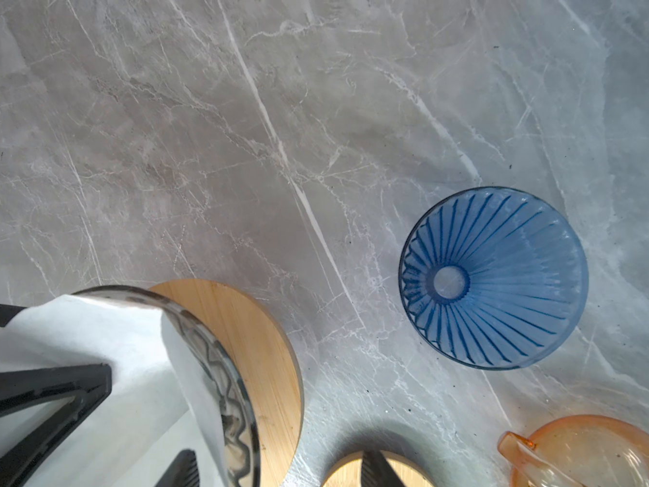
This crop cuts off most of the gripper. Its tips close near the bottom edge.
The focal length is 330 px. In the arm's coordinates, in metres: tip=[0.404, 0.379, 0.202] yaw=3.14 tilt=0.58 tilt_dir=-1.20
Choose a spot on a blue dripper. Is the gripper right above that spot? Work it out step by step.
Blue dripper: pixel (493, 278)
Where the gripper would land: (332, 359)
Gap right in the picture ≈ 0.113 m
Gap up in the picture ≈ 0.058 m
Picture right, in the arm's axes = (cos(yaw), sin(yaw)) = (cos(3.14), sin(3.14)) = (-1.000, 0.002)
Picture up, in the arm's axes = (-sin(yaw), cos(yaw)) = (-0.002, -1.000)
Move = gap right · picture right + gap up · picture up = 0.113 · (-1.000, 0.002) + 0.058 · (-0.002, -1.000) = (-0.113, -0.058) m
New position = tip + move = (0.404, 0.379) + (-0.113, -0.058) = (0.291, 0.321) m
Length of the move = √((-0.113)² + (-0.058)²) = 0.127 m
Lined up (within 0.02 m)? 0.127 ≥ 0.02, so no
